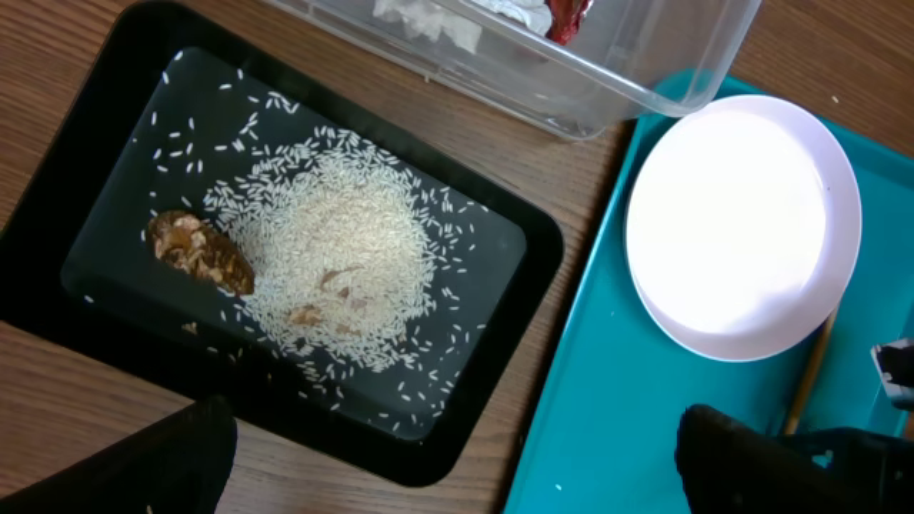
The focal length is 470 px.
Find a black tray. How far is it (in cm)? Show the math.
Pixel: (72, 242)
Endpoints: (55, 142), (496, 379)
Span in pixels = √((496 - 55)² + (379 - 142)²) = 501 px
True span ≈ 27.1 cm
Depth = focal length × true span / span in pixels = 470 × 27.1 / 501 = 25.4 cm
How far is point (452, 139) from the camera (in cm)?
30.4
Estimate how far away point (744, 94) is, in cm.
31.3
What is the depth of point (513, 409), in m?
0.327
